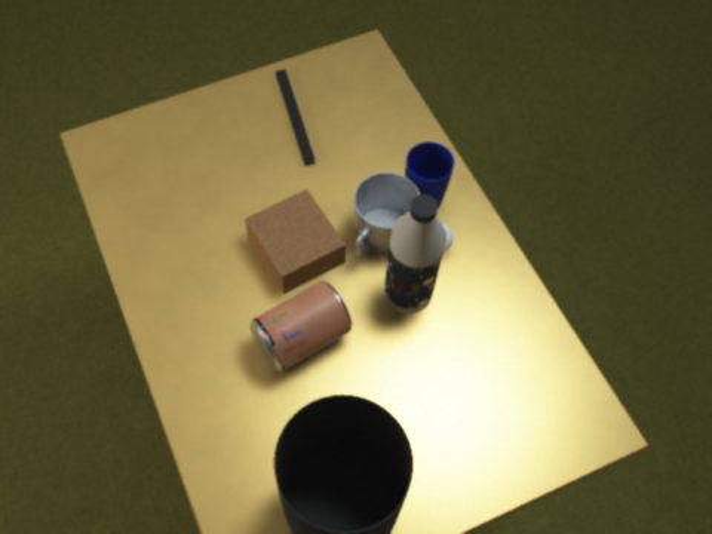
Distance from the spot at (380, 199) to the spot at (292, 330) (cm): 25 cm
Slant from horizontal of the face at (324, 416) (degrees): 90°
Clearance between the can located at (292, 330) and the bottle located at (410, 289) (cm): 7 cm
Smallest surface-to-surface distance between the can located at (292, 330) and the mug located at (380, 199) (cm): 6 cm
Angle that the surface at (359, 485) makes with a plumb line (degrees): 90°
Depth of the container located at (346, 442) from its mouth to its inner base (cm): 17 cm
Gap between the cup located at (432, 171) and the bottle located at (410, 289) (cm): 9 cm
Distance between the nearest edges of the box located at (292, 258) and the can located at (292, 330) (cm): 3 cm
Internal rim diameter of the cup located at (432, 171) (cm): 6 cm
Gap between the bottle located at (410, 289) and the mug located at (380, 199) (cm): 2 cm
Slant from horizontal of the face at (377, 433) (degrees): 89°
